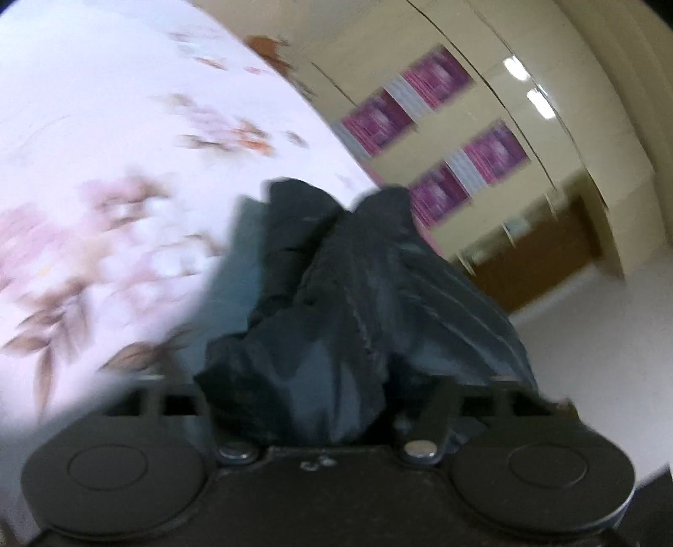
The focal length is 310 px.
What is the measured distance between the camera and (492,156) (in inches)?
77.82

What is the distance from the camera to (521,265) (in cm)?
275.3

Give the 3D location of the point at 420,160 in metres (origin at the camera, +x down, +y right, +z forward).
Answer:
(-0.956, 0.617, 2.108)

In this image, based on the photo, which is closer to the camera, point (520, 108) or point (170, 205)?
point (170, 205)

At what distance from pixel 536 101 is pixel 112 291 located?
2620 millimetres

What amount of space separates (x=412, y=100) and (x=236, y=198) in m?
2.18

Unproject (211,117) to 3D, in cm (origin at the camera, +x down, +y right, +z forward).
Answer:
(-17.2, -12.3, 26.0)

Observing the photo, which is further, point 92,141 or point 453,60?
point 453,60

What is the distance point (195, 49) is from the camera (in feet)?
1.03

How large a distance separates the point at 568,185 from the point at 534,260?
0.85m

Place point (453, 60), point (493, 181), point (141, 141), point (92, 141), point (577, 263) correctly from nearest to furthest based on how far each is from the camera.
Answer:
point (92, 141), point (141, 141), point (453, 60), point (493, 181), point (577, 263)

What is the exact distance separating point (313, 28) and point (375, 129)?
2.850 feet

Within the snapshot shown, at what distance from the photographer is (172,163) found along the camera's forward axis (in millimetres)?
191

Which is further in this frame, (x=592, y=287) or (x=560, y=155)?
(x=592, y=287)

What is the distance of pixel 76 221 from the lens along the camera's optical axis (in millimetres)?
117

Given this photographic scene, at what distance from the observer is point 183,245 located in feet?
0.55

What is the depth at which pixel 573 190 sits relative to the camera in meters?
2.23

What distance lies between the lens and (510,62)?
5.122 feet

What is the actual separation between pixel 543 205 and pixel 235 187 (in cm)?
302.6

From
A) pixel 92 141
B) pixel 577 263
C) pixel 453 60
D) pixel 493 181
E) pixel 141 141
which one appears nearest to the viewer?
pixel 92 141

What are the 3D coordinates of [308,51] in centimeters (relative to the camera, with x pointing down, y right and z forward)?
(-163.9, -18.4, 169.8)

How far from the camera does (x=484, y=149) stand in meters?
1.96

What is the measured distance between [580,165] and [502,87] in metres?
0.89
